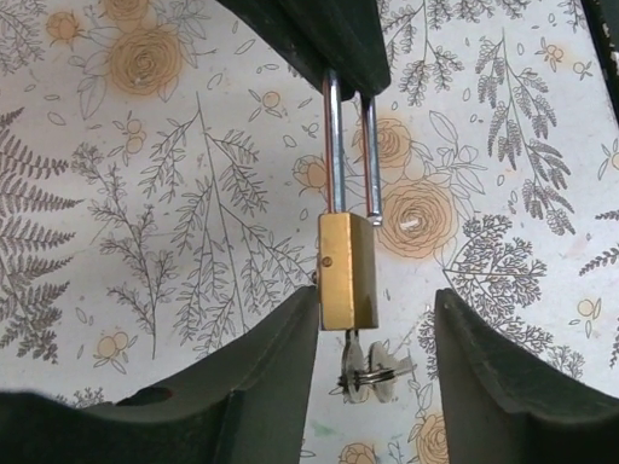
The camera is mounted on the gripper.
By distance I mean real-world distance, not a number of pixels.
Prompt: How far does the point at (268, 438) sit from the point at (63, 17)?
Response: 30.9 centimetres

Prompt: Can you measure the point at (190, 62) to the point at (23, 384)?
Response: 18.6 centimetres

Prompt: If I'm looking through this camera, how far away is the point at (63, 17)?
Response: 31.6 centimetres

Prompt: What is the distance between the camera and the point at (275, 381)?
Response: 8.9 centimetres

